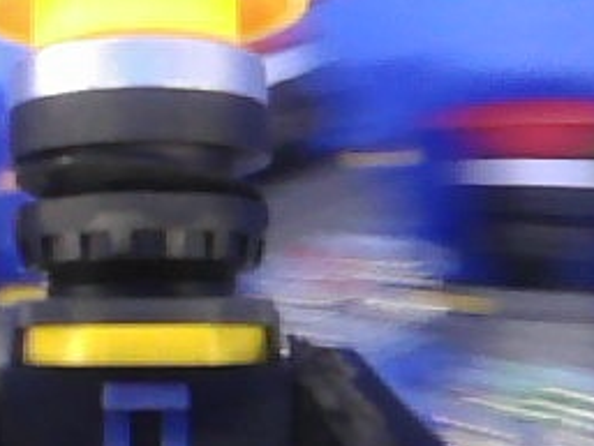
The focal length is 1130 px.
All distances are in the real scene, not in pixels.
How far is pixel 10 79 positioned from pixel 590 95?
186 millimetres

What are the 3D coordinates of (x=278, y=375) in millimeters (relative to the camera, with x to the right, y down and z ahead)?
(-2, 14, 109)

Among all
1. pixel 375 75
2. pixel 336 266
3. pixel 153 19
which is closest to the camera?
pixel 153 19

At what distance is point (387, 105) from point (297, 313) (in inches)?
2.28

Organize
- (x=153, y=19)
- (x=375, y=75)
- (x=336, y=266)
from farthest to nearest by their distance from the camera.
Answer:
(x=375, y=75)
(x=336, y=266)
(x=153, y=19)

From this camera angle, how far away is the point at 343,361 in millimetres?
114

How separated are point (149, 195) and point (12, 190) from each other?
5.67 inches

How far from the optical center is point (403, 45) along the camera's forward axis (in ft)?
0.864

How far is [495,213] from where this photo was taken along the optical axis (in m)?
0.237

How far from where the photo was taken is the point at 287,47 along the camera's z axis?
239 mm

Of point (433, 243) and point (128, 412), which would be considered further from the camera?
point (433, 243)

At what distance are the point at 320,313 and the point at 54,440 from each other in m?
0.131

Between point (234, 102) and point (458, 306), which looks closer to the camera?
point (234, 102)

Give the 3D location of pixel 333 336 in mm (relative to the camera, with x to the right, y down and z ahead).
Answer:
(7, 23, 233)

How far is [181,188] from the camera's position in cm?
10.5

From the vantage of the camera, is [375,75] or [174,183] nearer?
[174,183]

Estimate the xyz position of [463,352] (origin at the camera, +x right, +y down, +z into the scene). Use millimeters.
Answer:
(33, 26, 235)

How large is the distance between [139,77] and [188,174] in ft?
0.034

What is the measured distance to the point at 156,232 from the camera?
0.335 ft

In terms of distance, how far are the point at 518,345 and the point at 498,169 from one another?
35mm

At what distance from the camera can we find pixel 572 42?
0.881 feet

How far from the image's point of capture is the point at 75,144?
0.329 feet

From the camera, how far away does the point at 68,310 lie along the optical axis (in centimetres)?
10.6
